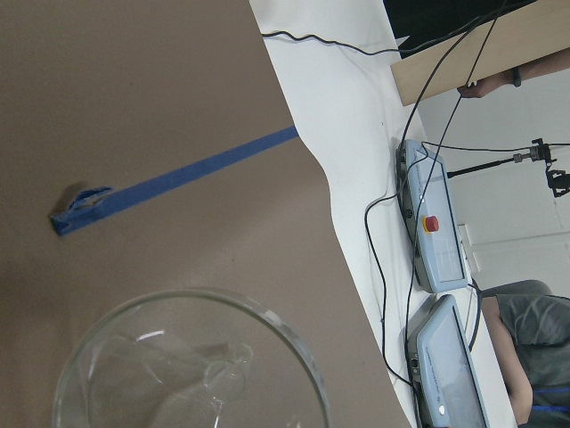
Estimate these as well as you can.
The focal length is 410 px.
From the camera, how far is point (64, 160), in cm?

It's 20.0 cm away.

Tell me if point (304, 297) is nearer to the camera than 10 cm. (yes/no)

no

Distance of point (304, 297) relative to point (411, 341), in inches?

Somewhere around 16.9 in.

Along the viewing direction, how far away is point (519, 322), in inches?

It's about 45.8 in away.

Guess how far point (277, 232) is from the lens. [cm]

The depth is 31.6 cm.

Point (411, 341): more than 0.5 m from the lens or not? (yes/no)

yes

